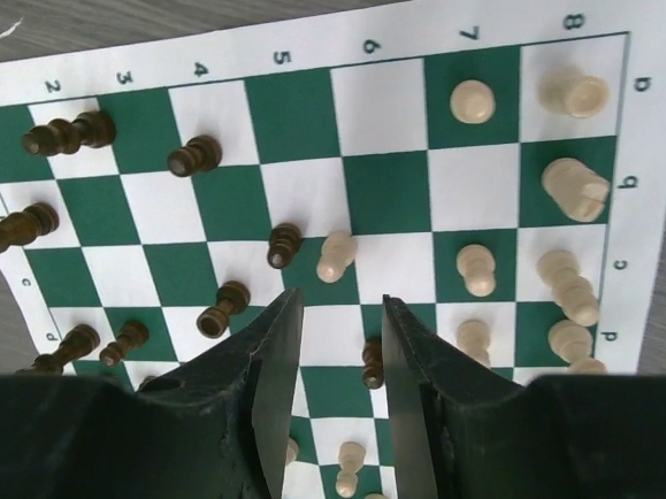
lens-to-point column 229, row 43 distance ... 18.6 cm
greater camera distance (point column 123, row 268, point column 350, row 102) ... point column 123, row 268
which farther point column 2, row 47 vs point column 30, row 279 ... point column 30, row 279
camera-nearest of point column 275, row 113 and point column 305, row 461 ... point column 275, row 113
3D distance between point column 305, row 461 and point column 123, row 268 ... 15.7 cm
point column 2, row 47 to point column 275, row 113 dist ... 13.0 cm
